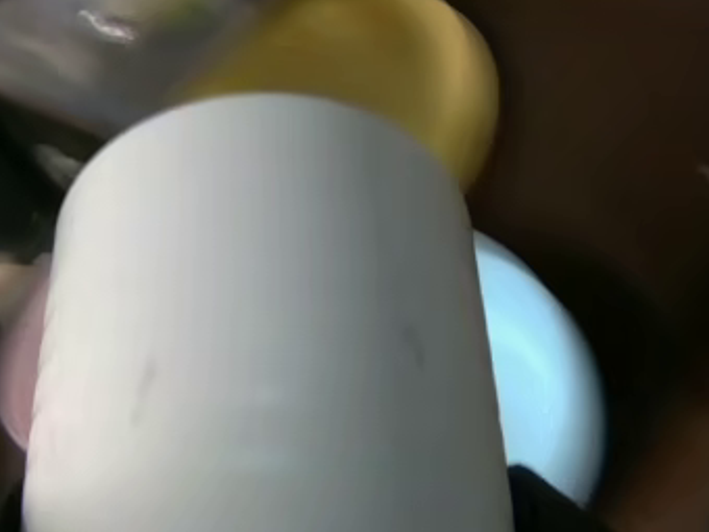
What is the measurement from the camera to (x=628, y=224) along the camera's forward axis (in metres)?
0.275

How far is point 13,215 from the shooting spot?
0.173 metres

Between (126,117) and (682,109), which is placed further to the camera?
(126,117)

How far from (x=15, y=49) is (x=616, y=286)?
49.4cm

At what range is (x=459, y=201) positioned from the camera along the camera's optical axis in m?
0.105

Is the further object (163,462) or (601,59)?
(601,59)

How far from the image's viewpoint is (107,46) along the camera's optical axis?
19.09 inches

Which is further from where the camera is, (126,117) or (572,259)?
(126,117)

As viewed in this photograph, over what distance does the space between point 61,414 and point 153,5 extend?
0.468 m

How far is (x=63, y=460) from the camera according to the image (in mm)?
72

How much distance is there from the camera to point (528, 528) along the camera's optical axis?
0.276ft

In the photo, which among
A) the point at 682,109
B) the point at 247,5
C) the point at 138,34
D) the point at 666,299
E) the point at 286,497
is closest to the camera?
the point at 286,497

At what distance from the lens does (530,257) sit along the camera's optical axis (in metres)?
0.285

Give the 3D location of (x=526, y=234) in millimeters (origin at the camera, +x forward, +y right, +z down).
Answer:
(290, 69, -13)

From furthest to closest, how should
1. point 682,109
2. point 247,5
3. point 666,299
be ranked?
point 247,5 > point 682,109 > point 666,299

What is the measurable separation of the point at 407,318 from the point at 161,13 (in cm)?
45.5

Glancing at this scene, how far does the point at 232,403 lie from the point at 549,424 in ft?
0.532

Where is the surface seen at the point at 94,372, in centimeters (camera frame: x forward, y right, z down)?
(7.4, -3.0, 1.2)

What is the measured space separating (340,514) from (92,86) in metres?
0.474

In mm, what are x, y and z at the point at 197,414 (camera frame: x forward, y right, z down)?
(68, -16, 15)

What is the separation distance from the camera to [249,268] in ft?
0.249

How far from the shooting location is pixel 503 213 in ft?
0.982
